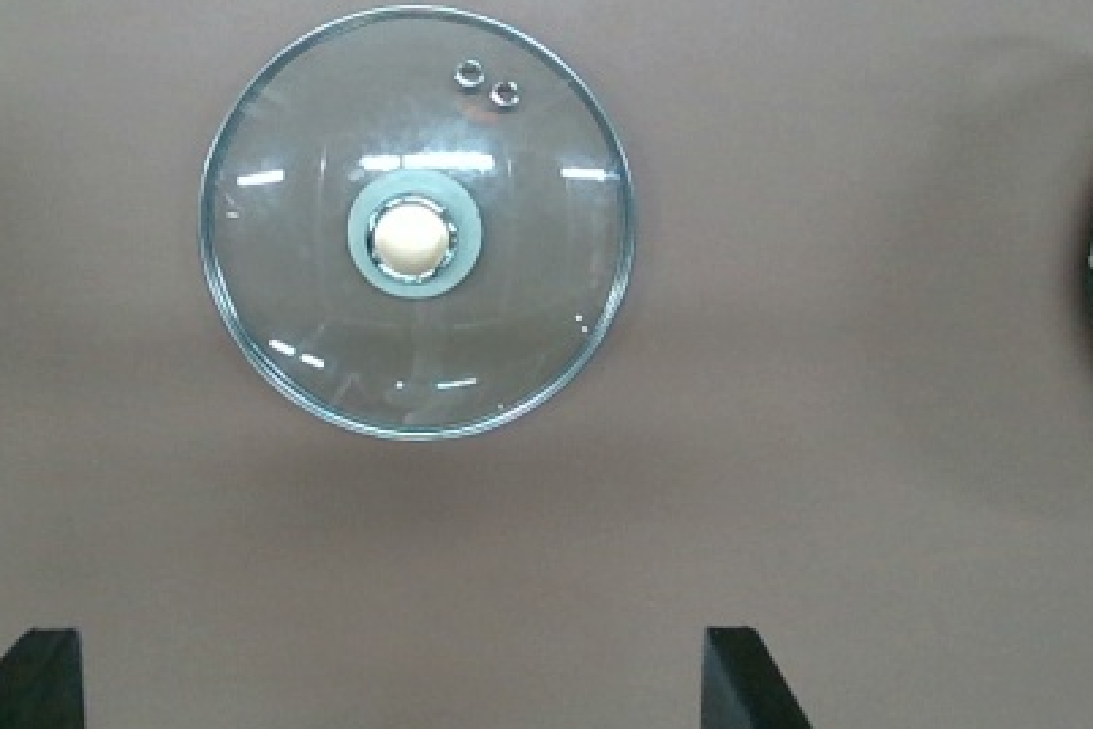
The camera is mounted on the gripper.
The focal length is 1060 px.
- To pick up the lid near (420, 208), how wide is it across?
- Approximately 23.5cm.
